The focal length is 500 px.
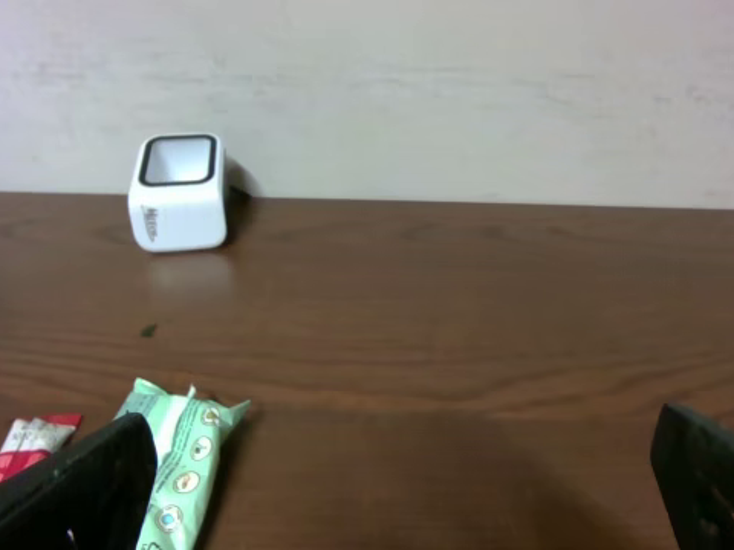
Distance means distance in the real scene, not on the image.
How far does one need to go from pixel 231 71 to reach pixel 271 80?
44mm

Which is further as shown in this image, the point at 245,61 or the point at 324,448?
the point at 245,61

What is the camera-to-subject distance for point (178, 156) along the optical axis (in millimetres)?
527

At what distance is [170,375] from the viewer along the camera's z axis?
13.87 inches

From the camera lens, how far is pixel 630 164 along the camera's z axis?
0.572m

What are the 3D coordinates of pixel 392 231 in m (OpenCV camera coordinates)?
(0.028, -0.048, 0.543)

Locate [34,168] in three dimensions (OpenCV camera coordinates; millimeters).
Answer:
(-411, -132, 633)

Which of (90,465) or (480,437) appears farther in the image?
(480,437)

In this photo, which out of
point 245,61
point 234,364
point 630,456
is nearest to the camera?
point 630,456

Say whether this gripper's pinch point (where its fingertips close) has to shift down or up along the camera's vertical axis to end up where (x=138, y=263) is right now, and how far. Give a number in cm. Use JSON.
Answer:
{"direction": "up", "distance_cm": 4.6}

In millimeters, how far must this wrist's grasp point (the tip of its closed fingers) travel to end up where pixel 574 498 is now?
215

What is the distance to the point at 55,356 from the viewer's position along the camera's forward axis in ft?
1.225

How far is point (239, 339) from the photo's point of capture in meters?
0.386

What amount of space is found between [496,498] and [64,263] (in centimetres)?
44.7

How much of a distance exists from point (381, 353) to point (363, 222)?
22.8 centimetres

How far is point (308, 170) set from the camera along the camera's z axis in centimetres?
60.8

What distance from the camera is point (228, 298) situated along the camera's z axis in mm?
435

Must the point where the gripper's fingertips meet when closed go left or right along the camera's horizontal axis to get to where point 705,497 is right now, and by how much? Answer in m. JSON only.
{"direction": "right", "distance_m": 0.051}

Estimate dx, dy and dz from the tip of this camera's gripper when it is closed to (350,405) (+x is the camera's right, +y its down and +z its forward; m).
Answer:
(-0.015, 0.051, 0.230)

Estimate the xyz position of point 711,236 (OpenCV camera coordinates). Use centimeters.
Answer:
(38.1, -4.3, 52.3)

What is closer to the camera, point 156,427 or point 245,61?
point 156,427

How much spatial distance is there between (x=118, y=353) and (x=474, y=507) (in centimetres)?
27.4

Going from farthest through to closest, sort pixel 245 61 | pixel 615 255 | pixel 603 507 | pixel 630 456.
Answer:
pixel 245 61
pixel 615 255
pixel 630 456
pixel 603 507

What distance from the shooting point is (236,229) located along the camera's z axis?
1.809 ft

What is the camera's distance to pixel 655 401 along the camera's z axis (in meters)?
0.320

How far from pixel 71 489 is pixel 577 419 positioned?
11.78 inches

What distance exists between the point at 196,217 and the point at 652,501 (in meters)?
0.429
